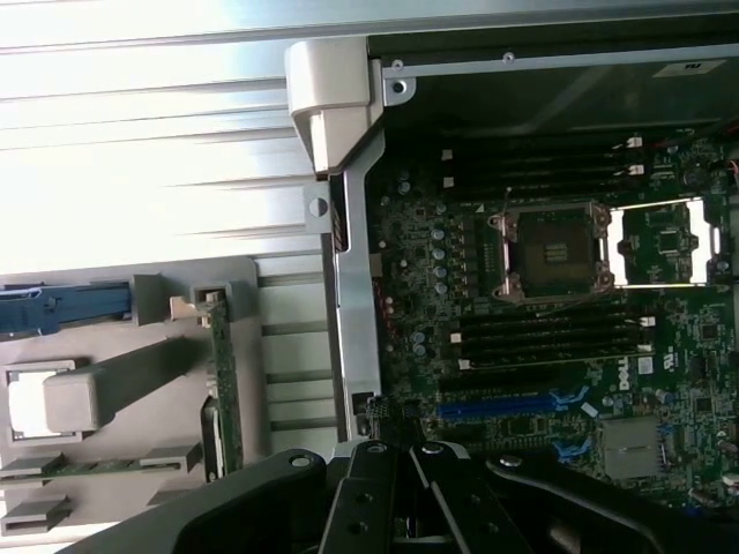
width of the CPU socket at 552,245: 8 centimeters
